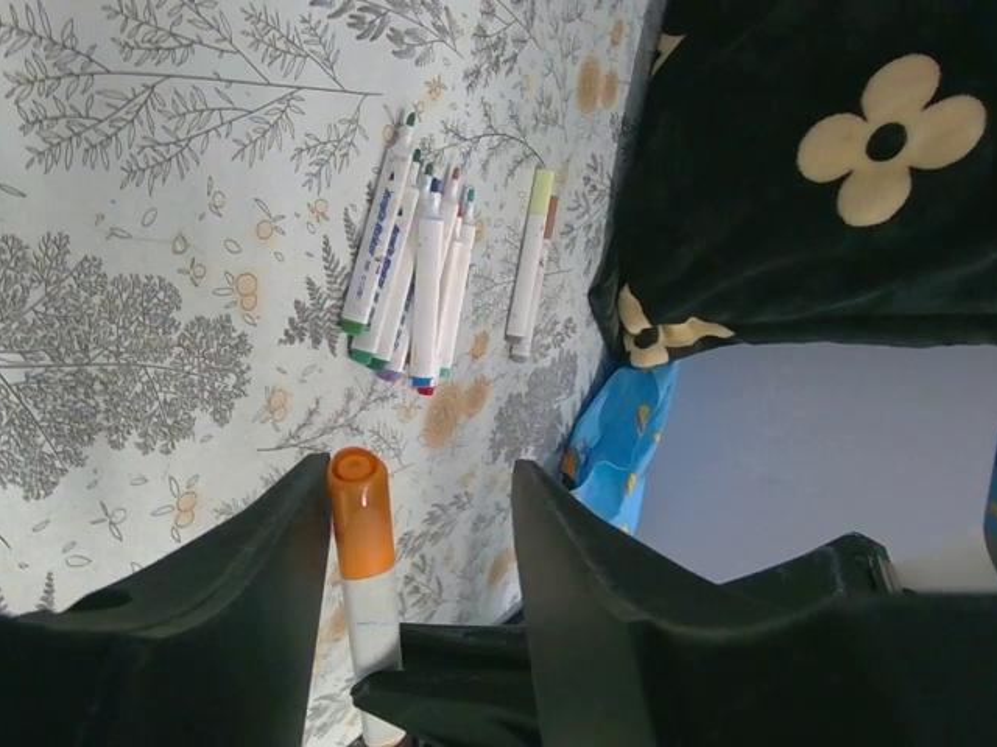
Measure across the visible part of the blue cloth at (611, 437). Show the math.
Physical size ≈ 8.5 cm
Endpoints: (575, 427), (655, 449)
Apparent size = √((655 − 575)² + (449 − 427)²) = 83 px
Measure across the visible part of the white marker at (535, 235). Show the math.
Physical size ≈ 11.9 cm
Endpoints: (516, 341), (547, 171)
Apparent size = √((547 − 516)² + (341 − 171)²) = 173 px
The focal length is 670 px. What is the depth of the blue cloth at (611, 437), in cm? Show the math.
Distance = focal length × physical size ÷ apparent size = 670 × 8.5 ÷ 83 = 68.6 cm
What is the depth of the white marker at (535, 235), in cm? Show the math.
Distance = focal length × physical size ÷ apparent size = 670 × 11.9 ÷ 173 = 46.1 cm
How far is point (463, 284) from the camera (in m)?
0.398
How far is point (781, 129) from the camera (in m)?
0.495
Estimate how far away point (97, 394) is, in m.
0.238
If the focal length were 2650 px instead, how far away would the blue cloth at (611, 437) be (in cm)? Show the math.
Distance = focal length × physical size ÷ apparent size = 2650 × 8.5 ÷ 83 = 271.4 cm
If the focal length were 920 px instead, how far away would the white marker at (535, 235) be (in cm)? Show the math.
Distance = focal length × physical size ÷ apparent size = 920 × 11.9 ÷ 173 = 63.3 cm
